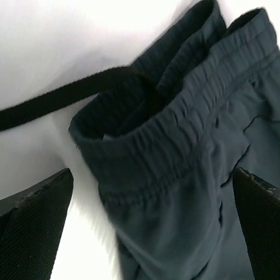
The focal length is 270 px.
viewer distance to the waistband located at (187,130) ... 5.6 inches
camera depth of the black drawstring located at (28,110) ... 5.0 inches
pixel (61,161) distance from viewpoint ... 5.7 inches
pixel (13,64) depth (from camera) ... 5.0 inches
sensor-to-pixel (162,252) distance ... 5.7 inches
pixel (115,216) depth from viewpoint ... 5.6 inches
